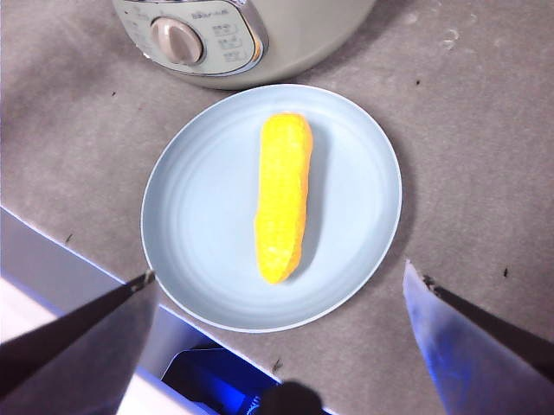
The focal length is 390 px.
Is the plate seen at column 198, row 215 found on the right side of the jaws from the camera's view? True or false? Answer: false
